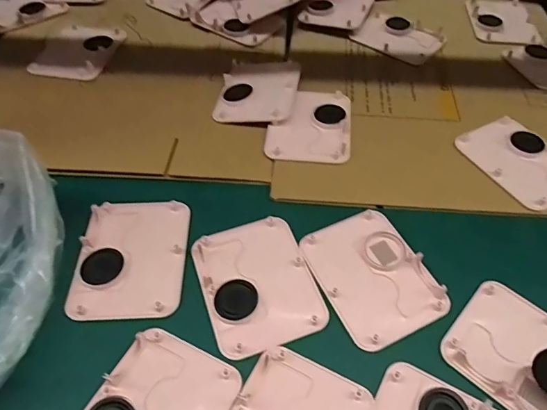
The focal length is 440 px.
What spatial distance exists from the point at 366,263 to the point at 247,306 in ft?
0.393

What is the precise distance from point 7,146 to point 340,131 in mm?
336

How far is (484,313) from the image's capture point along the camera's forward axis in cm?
37.6

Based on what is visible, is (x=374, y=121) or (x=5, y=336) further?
(x=374, y=121)

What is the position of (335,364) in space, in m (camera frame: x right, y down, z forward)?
(0.051, 0.130, 0.356)

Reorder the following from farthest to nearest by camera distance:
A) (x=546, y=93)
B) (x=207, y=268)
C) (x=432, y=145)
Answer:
1. (x=546, y=93)
2. (x=432, y=145)
3. (x=207, y=268)

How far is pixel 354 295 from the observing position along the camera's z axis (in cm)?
39.1

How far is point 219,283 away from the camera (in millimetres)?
396

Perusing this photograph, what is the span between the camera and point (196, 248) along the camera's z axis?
1.383 ft

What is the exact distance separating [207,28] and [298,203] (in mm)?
367

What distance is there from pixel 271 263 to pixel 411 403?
0.543ft

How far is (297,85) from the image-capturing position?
561 millimetres

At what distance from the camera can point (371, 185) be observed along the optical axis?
1.545 feet

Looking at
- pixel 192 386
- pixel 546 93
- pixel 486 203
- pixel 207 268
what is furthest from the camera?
pixel 546 93

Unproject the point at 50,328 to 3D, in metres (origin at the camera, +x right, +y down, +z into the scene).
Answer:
(-0.190, 0.105, 0.384)

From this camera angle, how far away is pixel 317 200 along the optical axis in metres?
0.462

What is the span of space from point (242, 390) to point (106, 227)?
0.694 feet

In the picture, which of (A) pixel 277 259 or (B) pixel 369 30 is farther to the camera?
(B) pixel 369 30

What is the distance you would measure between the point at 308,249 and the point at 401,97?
26.9 cm

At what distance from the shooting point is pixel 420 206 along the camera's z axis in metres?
0.456

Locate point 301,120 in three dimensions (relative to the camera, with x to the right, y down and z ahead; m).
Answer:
(0.034, -0.102, 0.527)

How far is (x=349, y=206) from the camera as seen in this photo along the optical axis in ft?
1.501

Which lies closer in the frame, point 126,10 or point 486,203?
point 486,203
